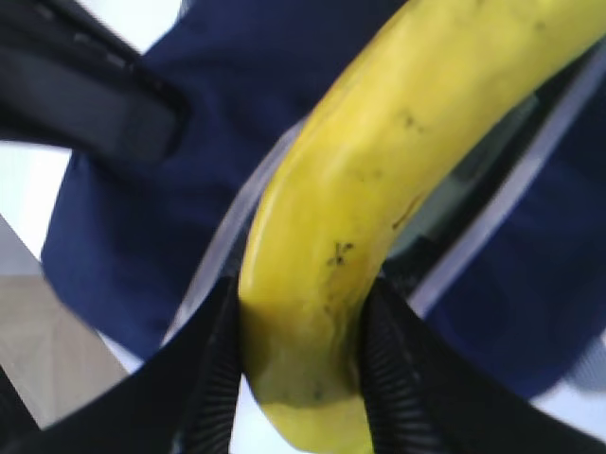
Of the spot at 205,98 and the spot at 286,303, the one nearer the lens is the spot at 286,303.
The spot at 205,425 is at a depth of 7.2 centimetres.
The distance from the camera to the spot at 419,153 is 8.9 centimetres.
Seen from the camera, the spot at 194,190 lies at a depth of 18.9 centimetres.
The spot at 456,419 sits 6.3 centimetres from the camera.
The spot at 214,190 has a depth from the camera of 18.8 centimetres.
